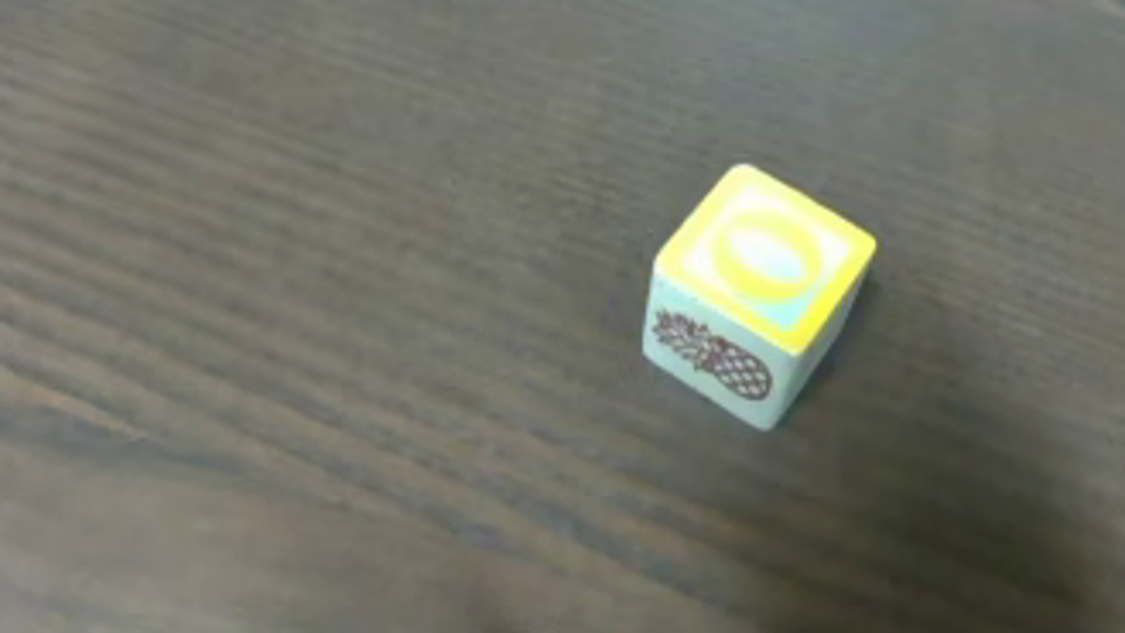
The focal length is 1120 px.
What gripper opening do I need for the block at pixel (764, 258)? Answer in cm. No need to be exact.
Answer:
Roughly 3 centimetres.
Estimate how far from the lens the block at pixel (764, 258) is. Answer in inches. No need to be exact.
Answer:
Roughly 8 inches.
